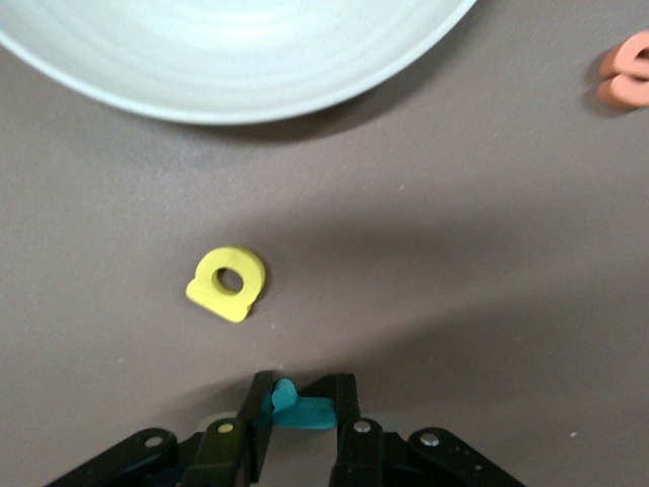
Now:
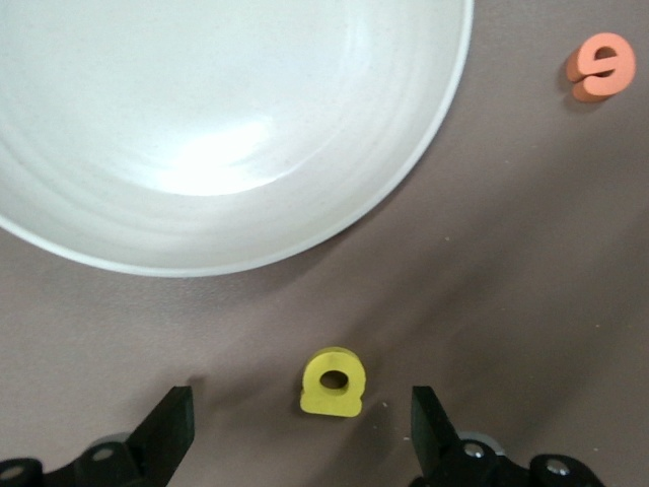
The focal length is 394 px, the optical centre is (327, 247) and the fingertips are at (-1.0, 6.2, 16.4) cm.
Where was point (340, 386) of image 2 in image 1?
[233, 287]
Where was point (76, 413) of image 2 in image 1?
out of view
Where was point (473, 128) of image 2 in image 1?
[475, 84]
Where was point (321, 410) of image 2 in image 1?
[205, 302]
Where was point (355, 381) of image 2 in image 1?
[249, 289]
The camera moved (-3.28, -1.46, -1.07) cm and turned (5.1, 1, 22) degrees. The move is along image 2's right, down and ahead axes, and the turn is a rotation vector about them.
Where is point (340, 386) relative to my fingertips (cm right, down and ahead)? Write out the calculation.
In image 1: (233, 287)
Lens distortion: small
With the camera's turn undone = (233, 287) rotated by (-5.1, -1, -22) degrees = (253, 357)
Disparity in x = 253 - 340 = -87 px
Pixels from centre = 253 - 327 = -74 px
Depth = (focal length * move right - pixels from centre * move ahead) / disparity = (394 * (-3.28) - (-74) * (-1.07)) / (-87) = (-1292.32 - 79.18) / (-87) = -1371.5 / (-87) = 15.8 cm
Right of the camera = (x - centre x) * depth / focal length = (340 - 327) * 15.8 / 394 = 0.5 cm
Down from the camera = (y - centre y) * depth / focal length = (386 - 247) * 15.8 / 394 = 5.6 cm
From the fingertips = (right, down, depth) - fingertips = (0.5, 5.6, 15.8) - (-1.0, 6.2, 16.4) = (1.5, -0.6, -0.6) cm
Between the fingers? yes
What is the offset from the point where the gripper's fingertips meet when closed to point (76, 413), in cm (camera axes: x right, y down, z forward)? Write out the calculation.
In image 1: out of view, so can't triangulate
Estimated depth ~ 15.3 cm
Right of the camera ~ -9.9 cm
Down from the camera ~ 6.5 cm
From the fingertips = (right, down, depth) - fingertips = (-9.9, 6.5, 15.3) - (-1.0, 6.2, 16.4) = (-8.9, 0.3, -1.1) cm
Between the fingers? no
